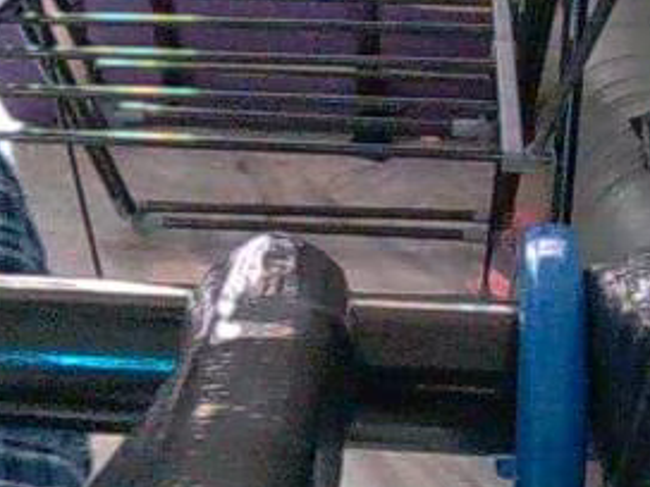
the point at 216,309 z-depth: 8.6 cm
